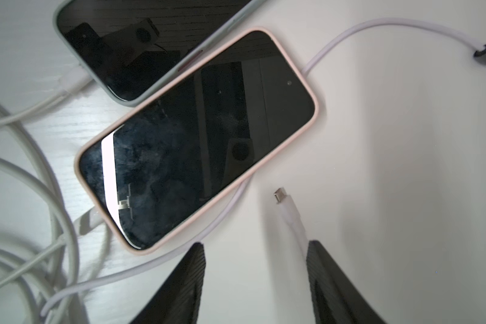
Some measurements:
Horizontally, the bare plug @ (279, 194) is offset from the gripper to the right.
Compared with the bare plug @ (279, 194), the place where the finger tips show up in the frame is lower.
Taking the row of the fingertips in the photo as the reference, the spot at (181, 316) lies below it.
